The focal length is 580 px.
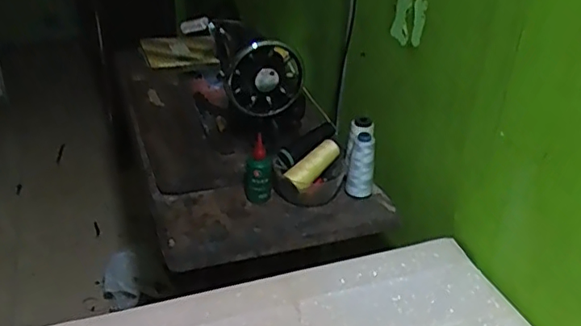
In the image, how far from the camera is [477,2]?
79.2cm

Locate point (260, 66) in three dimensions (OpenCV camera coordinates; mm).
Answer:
(-53, -168, 1014)

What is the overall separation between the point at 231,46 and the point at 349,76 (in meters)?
0.26

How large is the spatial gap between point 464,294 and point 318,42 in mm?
855

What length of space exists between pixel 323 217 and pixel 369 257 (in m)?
0.15

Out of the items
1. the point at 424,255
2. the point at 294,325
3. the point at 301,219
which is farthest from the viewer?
the point at 301,219

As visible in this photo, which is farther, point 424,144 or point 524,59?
point 424,144

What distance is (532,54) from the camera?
0.71 meters

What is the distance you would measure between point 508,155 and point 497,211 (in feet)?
0.31

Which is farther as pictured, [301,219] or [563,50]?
[301,219]

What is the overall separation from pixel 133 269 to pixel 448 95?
48.11 inches

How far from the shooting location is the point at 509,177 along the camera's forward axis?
31.18 inches

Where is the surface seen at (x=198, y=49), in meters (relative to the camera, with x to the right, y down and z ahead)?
(-0.244, -0.302, 1.551)

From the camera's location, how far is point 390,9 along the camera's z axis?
3.346 feet

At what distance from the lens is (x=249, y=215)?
95.4 cm

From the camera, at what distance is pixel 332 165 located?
1.01m

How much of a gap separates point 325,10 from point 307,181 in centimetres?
60.4

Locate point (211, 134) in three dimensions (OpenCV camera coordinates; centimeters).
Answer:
(-15.6, -5.6, 114.6)

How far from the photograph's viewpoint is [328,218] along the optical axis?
986 millimetres

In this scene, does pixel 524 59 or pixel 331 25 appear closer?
pixel 524 59

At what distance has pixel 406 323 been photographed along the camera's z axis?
0.76 m

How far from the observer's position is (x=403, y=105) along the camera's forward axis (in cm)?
104.9

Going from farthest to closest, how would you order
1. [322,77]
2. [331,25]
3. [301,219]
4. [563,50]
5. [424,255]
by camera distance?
[322,77], [331,25], [301,219], [424,255], [563,50]
